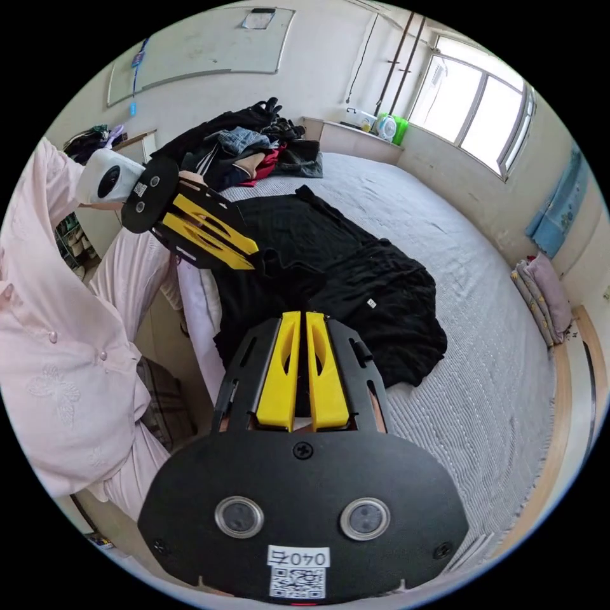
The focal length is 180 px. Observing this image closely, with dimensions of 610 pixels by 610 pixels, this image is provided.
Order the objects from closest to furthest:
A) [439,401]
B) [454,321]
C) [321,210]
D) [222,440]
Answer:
[222,440] → [439,401] → [454,321] → [321,210]

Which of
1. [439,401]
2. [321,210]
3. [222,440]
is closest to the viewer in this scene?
[222,440]

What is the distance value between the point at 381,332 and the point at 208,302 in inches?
12.31

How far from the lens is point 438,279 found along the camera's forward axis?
1.472 ft

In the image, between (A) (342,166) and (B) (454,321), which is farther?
(A) (342,166)

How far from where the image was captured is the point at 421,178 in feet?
4.473

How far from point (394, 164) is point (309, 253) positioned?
2.237m

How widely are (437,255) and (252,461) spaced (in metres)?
0.744

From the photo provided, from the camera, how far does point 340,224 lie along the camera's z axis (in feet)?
1.505

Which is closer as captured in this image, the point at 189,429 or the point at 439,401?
the point at 439,401

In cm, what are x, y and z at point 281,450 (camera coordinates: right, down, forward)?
(-0.7, 4.3, 4.4)

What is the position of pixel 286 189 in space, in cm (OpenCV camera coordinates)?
(-6.9, -43.0, 54.6)

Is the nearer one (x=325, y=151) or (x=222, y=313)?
(x=222, y=313)

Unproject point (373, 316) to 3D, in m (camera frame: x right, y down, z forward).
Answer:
(0.122, 0.010, 0.306)

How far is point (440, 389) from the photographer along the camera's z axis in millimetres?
270

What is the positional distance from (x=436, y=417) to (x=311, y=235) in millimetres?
475

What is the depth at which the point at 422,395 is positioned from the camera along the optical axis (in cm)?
26.1

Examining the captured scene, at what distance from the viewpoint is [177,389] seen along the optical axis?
52.1 centimetres

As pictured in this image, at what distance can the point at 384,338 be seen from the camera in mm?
290

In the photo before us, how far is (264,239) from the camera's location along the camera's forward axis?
37.3 cm

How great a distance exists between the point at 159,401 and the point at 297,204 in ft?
2.346

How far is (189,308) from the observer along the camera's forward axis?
28.4cm

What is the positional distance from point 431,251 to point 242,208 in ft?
2.106
